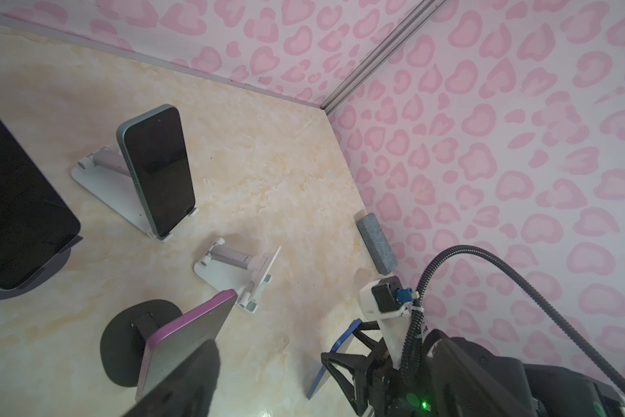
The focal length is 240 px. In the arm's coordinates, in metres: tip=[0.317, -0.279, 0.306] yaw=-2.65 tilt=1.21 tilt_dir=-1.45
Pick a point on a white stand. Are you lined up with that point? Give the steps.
White stand: at (225, 267)
Going straight down, the gripper lands at: (144, 375)
Offset right in the image ≈ 0.057 m
Offset up in the image ≈ 0.134 m
Image right, in the arm's axes = (cos(yaw), sin(yaw)) = (cos(-2.65), sin(-2.65)) = (-0.882, -0.472)
Image up, in the arm's axes = (-sin(yaw), cos(yaw)) = (0.472, -0.882)
Move = offset right × image right + offset up × image up = 0.057 × (-0.882, -0.472) + 0.134 × (0.472, -0.882) = (0.013, -0.145) m
Target = tip + move = (0.317, -0.279) + (0.013, -0.145) = (0.330, -0.424) m
Length of the move = √(0.013² + (-0.145)²) = 0.146 m
Lined up (within 0.02 m)? 0.146 ≥ 0.02, so no
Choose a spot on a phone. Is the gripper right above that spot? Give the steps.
Phone: at (151, 135)
Going straight down, the gripper lands at: (144, 375)
Offset right in the image ≈ -0.090 m, after correcting for the viewing angle (in raw pixels, the point is right of the landing spot)
Offset up in the image ≈ 0.189 m
Image right, in the arm's axes = (cos(yaw), sin(yaw)) = (cos(-2.65), sin(-2.65)) = (-0.882, -0.472)
Image up, in the arm's axes = (-sin(yaw), cos(yaw)) = (0.472, -0.882)
Move = offset right × image right + offset up × image up = -0.090 × (-0.882, -0.472) + 0.189 × (0.472, -0.882) = (0.169, -0.124) m
Target = tip + move = (0.317, -0.279) + (0.169, -0.124) = (0.486, -0.403) m
Length of the move = √(0.169² + (-0.124)²) = 0.210 m
Lined up (within 0.02 m)? 0.210 ≥ 0.02, so no
